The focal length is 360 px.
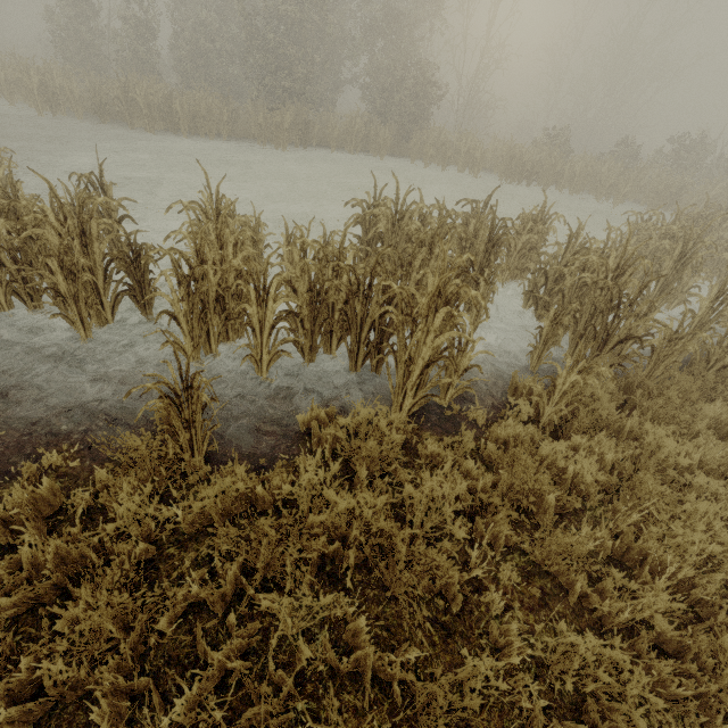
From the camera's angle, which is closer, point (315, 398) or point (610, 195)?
point (315, 398)

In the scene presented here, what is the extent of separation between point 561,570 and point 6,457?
16.2ft

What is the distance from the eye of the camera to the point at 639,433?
4.32m

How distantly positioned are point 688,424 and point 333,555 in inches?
192

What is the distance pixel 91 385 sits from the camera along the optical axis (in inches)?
163

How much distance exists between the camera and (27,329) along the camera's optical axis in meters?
4.79

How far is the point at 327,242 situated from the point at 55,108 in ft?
62.9

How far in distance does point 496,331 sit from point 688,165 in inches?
932

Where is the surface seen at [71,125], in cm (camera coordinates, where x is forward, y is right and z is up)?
(1538, -1237, 1007)

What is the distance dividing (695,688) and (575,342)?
13.8 ft

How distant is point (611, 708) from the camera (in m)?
2.30

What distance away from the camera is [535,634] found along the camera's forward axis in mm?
2707

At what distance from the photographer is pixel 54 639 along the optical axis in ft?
7.59

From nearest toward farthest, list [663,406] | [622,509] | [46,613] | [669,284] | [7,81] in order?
1. [46,613]
2. [622,509]
3. [663,406]
4. [669,284]
5. [7,81]

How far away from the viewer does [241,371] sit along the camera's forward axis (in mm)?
4695

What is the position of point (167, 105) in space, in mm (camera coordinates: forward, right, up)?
(15938, -8591, 11331)

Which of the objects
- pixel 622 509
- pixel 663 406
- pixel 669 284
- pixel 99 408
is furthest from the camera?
pixel 669 284

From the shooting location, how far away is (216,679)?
7.29 ft

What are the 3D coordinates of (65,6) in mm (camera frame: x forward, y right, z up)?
(19984, -16393, 19641)

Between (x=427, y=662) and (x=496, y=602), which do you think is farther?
(x=496, y=602)

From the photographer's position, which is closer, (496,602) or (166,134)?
(496,602)

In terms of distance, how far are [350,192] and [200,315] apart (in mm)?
10752

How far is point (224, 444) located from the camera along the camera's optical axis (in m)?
3.71
